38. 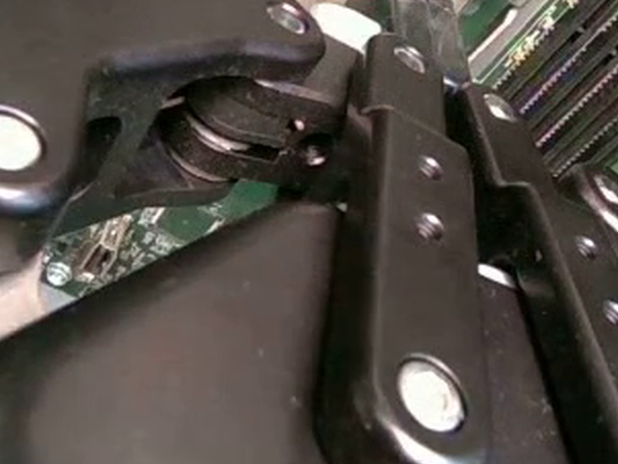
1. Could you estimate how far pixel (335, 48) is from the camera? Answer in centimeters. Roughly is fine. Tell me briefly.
Close to 13 centimetres.
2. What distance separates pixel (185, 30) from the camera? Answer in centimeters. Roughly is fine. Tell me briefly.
I'd estimate 10 centimetres.
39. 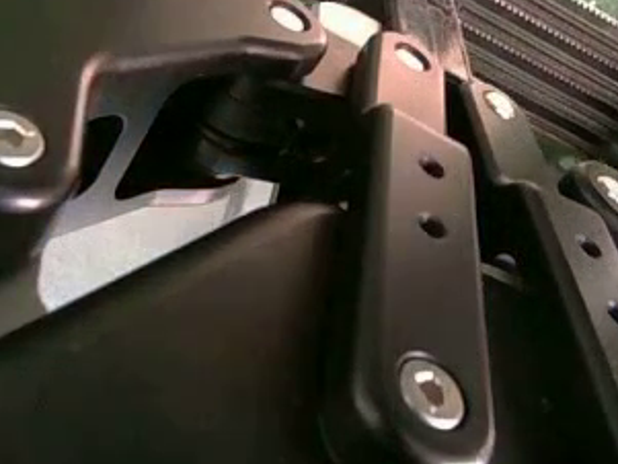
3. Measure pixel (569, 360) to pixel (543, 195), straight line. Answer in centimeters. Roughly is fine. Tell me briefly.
It's about 3 centimetres.
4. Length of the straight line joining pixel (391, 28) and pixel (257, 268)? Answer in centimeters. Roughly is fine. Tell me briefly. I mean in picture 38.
That's roughly 7 centimetres.
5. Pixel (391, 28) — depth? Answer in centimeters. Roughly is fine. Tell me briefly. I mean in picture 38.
Looks like 14 centimetres.
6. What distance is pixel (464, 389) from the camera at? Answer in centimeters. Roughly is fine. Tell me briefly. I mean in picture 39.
I'd say 7 centimetres.
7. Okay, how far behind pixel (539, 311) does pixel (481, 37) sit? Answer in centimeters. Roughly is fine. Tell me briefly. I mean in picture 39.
It's 9 centimetres deeper.
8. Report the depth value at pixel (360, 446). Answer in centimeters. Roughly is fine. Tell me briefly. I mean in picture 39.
Depth: 7 centimetres.
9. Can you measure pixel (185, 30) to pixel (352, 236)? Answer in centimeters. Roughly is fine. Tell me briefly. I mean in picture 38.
Somewhere around 3 centimetres.
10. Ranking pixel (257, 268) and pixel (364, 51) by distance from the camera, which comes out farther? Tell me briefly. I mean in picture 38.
It's pixel (364, 51).
